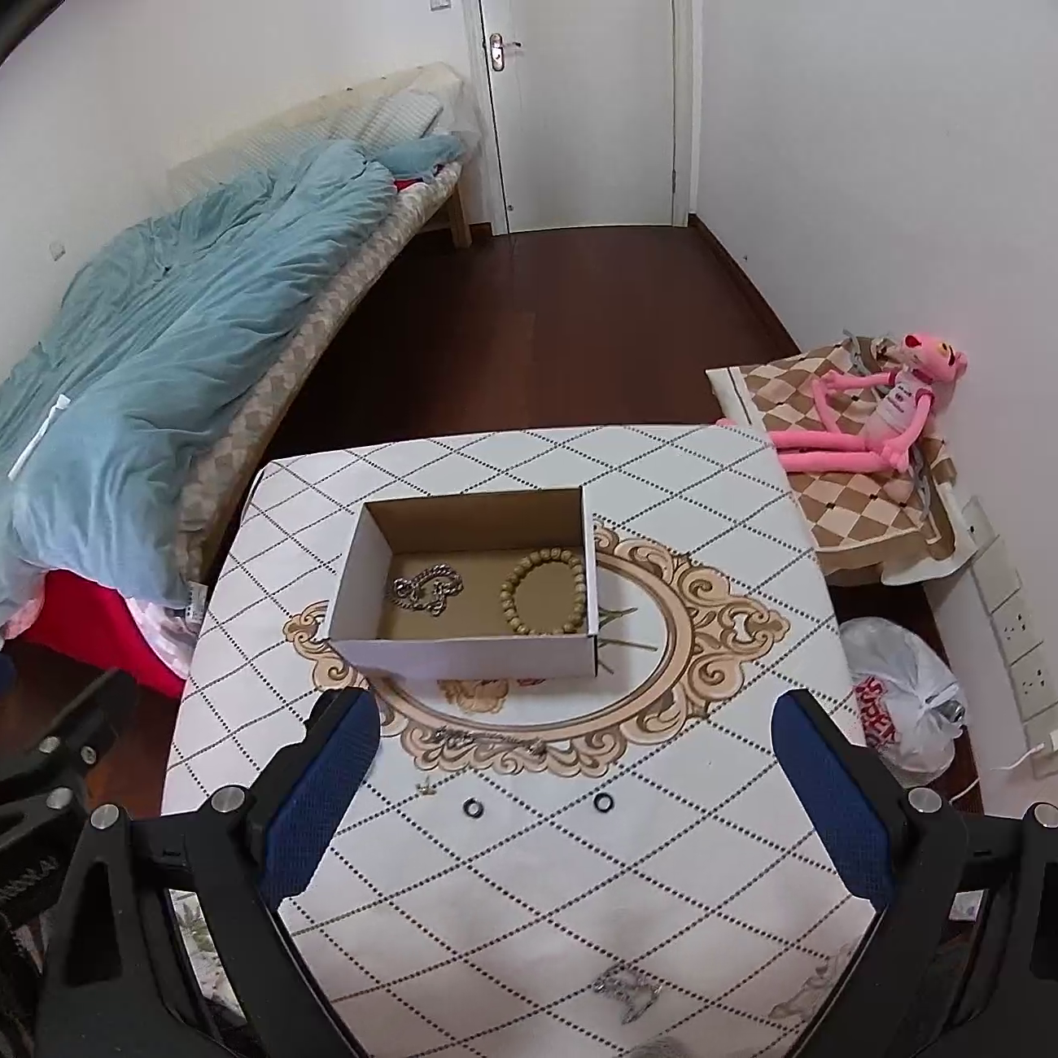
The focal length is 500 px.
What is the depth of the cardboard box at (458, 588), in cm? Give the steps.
Physical size ≈ 13.9 cm
Edges: (455, 495), (462, 679)
Apparent size = √((462 − 455)² + (679 − 495)²) = 184 px
Distance = focal length × physical size / apparent size = 500 × 13.9 / 184 = 37.8 cm
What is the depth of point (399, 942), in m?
0.246
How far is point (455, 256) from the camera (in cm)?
194.5
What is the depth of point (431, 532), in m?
0.404
